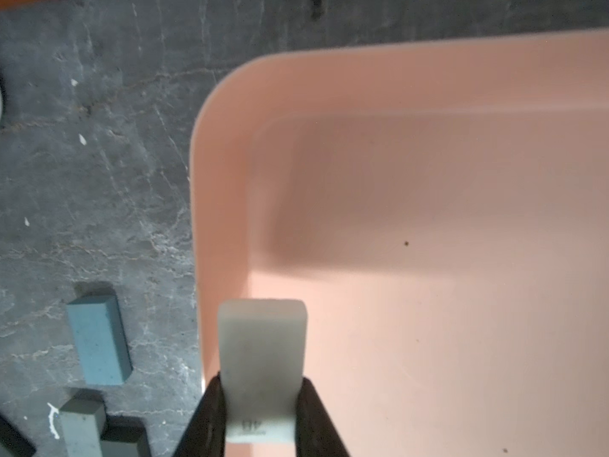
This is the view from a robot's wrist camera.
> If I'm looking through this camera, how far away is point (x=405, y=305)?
0.133 m.
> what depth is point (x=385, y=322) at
0.135 m.
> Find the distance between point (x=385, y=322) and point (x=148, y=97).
0.144 m.
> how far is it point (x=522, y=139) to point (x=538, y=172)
0.013 m.
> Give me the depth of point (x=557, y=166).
0.121 m.
